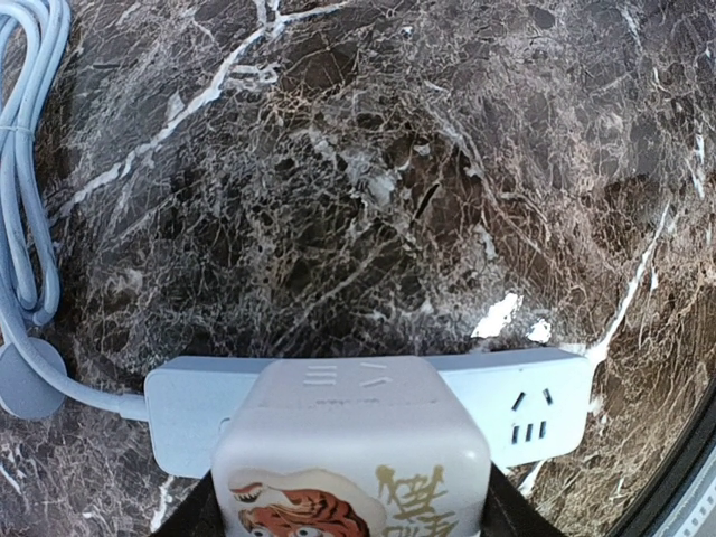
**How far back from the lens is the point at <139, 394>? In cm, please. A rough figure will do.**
15 cm

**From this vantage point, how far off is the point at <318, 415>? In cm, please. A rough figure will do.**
7 cm

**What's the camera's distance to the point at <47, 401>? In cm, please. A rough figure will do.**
12 cm

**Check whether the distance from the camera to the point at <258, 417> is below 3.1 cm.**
no

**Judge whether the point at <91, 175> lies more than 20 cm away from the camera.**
no

